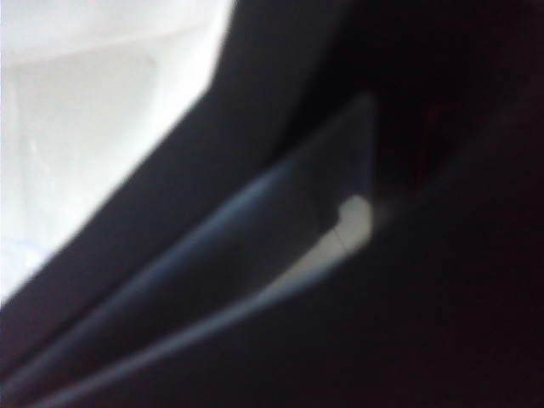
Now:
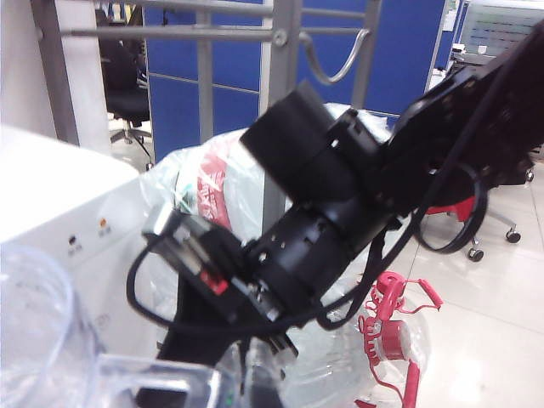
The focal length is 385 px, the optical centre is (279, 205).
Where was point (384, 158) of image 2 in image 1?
moved
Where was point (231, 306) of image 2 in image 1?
moved
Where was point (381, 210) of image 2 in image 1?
moved
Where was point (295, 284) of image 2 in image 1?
moved
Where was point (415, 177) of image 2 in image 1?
moved
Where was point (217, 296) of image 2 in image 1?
moved
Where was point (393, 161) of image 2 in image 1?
moved
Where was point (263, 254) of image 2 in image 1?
moved
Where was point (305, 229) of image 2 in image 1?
moved
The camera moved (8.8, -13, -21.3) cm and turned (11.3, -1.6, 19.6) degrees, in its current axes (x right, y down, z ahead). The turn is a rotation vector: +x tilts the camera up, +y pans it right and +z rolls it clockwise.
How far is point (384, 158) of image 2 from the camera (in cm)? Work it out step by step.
Same point in image 1: it moved, so can't triangulate
Estimated depth ~ 23.1 cm
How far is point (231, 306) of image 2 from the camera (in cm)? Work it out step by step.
Same point in image 1: it moved, so can't triangulate
Estimated depth ~ 20.7 cm
